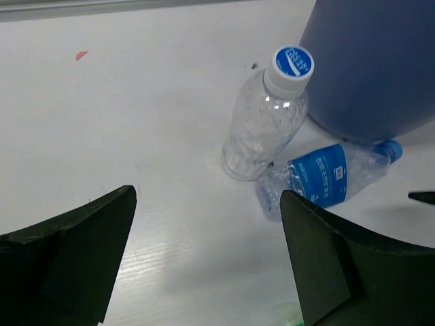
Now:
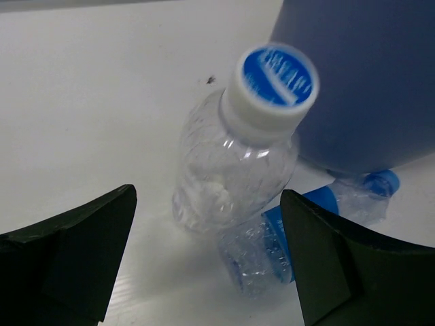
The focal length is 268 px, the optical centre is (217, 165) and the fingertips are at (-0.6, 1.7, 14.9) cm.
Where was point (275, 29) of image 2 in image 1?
[309, 26]
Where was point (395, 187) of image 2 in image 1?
[398, 154]
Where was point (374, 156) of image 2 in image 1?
[377, 124]
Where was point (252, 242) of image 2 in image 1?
[280, 178]
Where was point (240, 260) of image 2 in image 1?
[271, 191]
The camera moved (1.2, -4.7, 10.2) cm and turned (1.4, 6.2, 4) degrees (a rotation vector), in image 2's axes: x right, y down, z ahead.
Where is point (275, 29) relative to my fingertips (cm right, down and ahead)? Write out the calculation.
In image 1: (309, 26)
Lens distortion: small
Corrected for the turn = (309, 26) rotated by (-1.4, -6.2, -4) degrees = (268, 33)
Parallax in x = 268 - 275 = -7 px, too small to triangulate
Estimated depth ~ 24.4 cm
Right of the camera = (x - centre x) * depth / focal length = (275 - 217) * 24.4 / 268 = 5.3 cm
Down from the camera = (y - centre y) * depth / focal length = (29 - 165) * 24.4 / 268 = -12.4 cm
Offset = (right, down, depth) - fingertips = (5.3, -12.4, 24.4) - (-0.6, 1.7, 14.9) = (5.9, -14.1, 9.5) cm
If I closed now, would that point be between the fingertips? no
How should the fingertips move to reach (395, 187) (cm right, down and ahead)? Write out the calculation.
In image 1: (398, 154)
Lens distortion: small
Corrected for the turn = (398, 154) rotated by (-1.4, -6.2, -4) degrees = (357, 150)
Parallax in x = 357 - 395 = -38 px
Pixels from centre = 357 - 217 = 140 px
Depth = (focal length * move right - pixels from centre * move ahead) / parallax = (268 * 1.2 - 140 * 10.2) / (-38) = (321.6 - 1428) / (-38) = -1106.4 / (-38) = 29.1 cm
Right of the camera ~ 19.5 cm
Down from the camera ~ 2.4 cm
Offset = (right, down, depth) - fingertips = (19.5, 2.4, 29.1) - (-0.6, 1.7, 14.9) = (20.1, 0.7, 14.2) cm
If I closed now, would that point be between the fingertips? no
